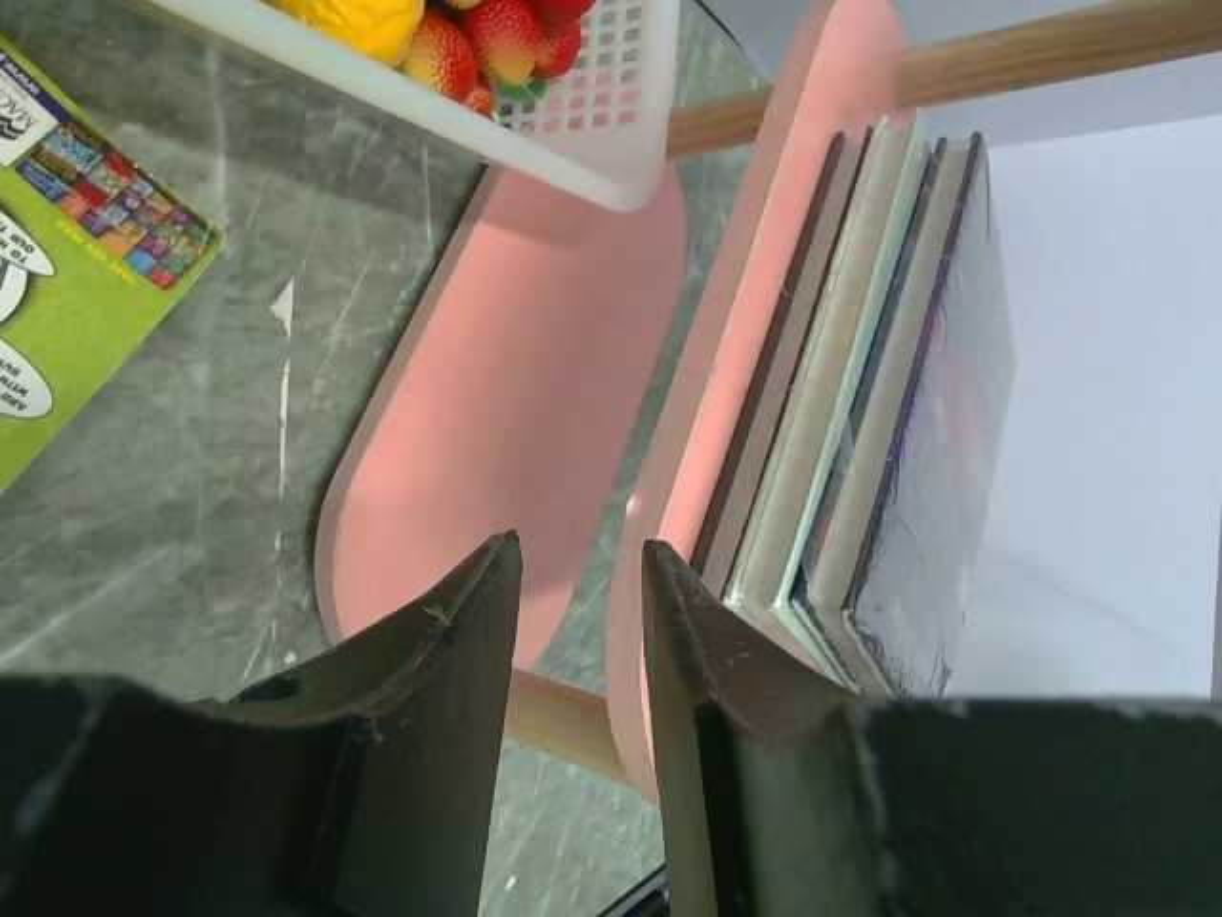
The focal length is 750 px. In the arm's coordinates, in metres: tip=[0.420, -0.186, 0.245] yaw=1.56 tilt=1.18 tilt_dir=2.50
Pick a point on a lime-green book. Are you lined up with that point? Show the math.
Lime-green book: pixel (104, 249)
Where the gripper would land if it went straight down: (104, 491)
Error right in the picture ≈ -0.015 m
Error up in the picture ≈ 0.082 m
Picture right, in the arm's axes = (cos(yaw), sin(yaw)) = (cos(1.56), sin(1.56)) = (0.011, 1.000)
Picture up, in the arm's axes = (-sin(yaw), cos(yaw)) = (-1.000, 0.011)
Move = error right × picture right + error up × picture up = -0.015 × (0.011, 1.000) + 0.082 × (-1.000, 0.011) = (-0.082, -0.014) m
Target = tip + move = (0.420, -0.186) + (-0.082, -0.014) = (0.338, -0.200) m
Distance to move = √((-0.082)² + (-0.014)²) = 0.083 m
Lined up (within 0.02 m)? 0.083 ≥ 0.02, so no
